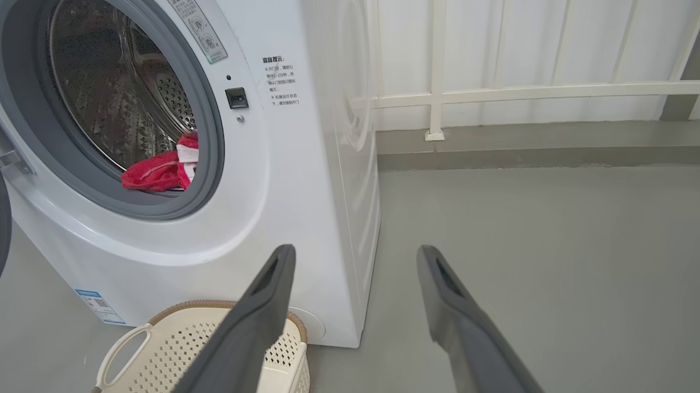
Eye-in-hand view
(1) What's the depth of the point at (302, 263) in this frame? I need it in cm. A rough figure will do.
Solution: 45 centimetres
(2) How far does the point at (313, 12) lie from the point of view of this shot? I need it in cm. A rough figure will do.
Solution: 30 centimetres
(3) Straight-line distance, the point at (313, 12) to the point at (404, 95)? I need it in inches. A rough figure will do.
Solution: 36 inches
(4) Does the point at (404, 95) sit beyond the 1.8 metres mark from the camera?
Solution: No
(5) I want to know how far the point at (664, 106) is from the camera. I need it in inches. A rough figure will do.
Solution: 43 inches
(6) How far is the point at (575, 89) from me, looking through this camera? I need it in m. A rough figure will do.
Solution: 1.08 metres
